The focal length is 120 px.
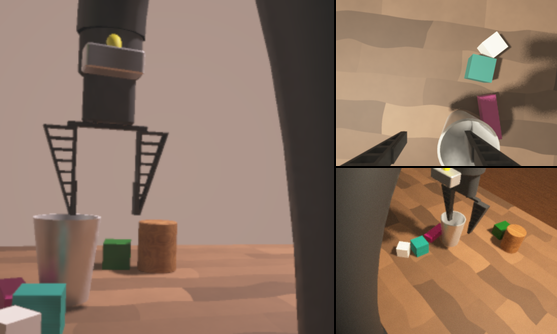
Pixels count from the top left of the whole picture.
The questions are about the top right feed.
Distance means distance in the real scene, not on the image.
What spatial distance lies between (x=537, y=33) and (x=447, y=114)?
24.0 centimetres

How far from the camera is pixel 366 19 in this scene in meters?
0.238

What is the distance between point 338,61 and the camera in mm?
237

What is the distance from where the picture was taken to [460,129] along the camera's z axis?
0.780 ft

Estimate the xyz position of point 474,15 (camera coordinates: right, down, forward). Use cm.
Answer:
(5.5, -13.1, 24.2)

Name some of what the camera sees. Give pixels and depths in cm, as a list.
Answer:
- cube (492, 46): 21.0 cm
- cup (454, 140): 22.2 cm
- block (490, 112): 22.1 cm

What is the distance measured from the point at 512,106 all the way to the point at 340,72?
339 mm

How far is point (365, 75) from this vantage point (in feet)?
0.780

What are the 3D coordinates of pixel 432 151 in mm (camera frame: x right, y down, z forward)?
(-27, 134, 241)

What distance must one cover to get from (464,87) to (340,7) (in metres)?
0.280

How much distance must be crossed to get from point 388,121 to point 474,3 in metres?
0.282

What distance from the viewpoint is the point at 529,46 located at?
9.60 inches

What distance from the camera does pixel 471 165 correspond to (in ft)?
0.546

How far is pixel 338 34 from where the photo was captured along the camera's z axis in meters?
0.237

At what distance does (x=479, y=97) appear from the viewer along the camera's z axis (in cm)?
22.7
